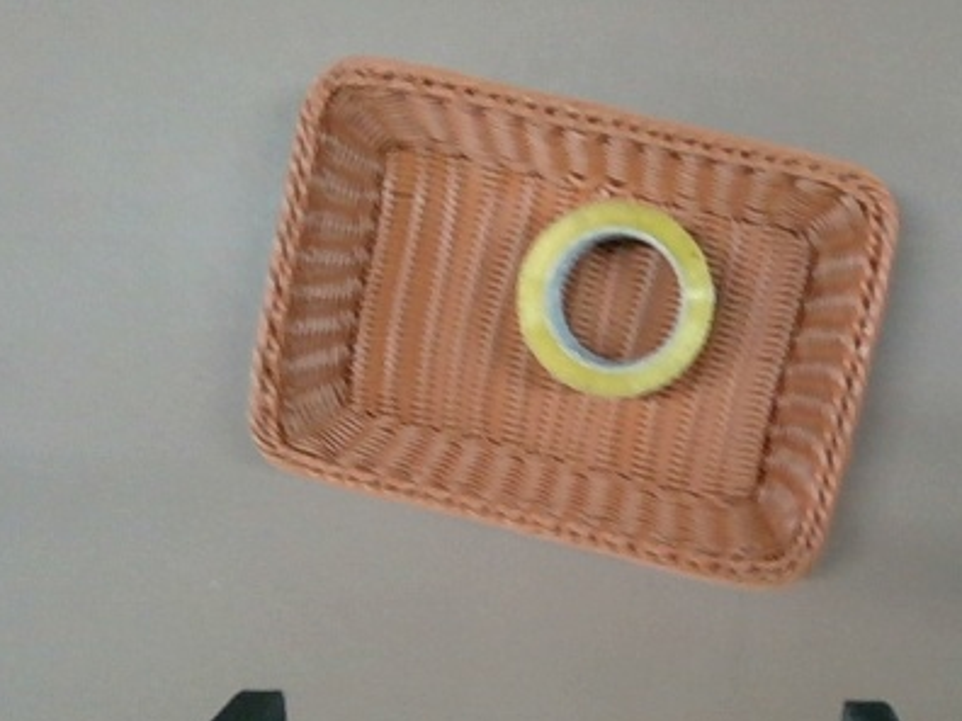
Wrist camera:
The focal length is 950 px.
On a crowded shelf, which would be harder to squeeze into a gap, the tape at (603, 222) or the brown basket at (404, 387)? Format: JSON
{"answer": "the brown basket"}
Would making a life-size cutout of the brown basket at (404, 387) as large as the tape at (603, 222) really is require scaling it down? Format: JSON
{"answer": "yes"}
